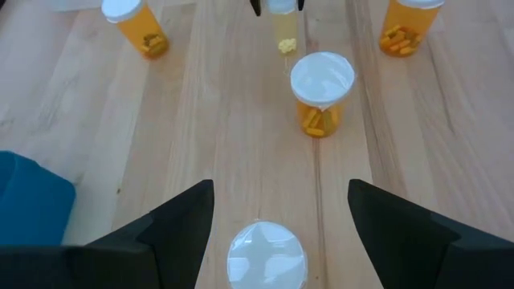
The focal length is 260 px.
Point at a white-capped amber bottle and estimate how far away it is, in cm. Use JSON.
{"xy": [322, 72], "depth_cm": 18.7}
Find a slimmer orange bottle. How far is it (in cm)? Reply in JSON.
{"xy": [127, 13], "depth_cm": 25.5}
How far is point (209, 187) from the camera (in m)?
0.099
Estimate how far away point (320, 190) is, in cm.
21.9
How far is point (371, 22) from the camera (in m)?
0.280
